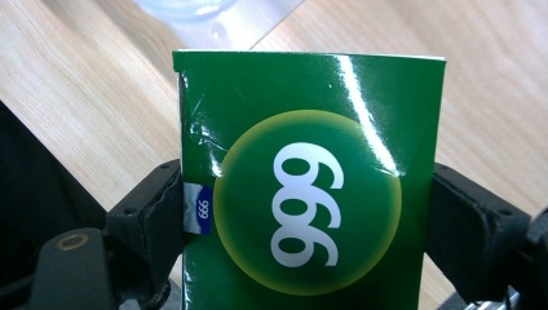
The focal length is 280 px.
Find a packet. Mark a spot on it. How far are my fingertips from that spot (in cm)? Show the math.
Where the fingertips would meet: pixel (295, 176), depth ≈ 11.2 cm
Packet: pixel (309, 125), depth ≈ 8.0 cm
Forward = object depth − fingertip depth = 8.0 − 11.2 = -3.2 cm
Right of the fingertips ≈ 0.1 cm
Down from the fingertips ≈ -1.7 cm
Total distance = √(forward² + right² + down²) = √((-3.2)² + 0.1² + (-1.7)²) = 3.6 cm
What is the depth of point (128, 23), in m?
0.224
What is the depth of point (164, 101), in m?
0.225
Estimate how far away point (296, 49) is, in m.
0.225
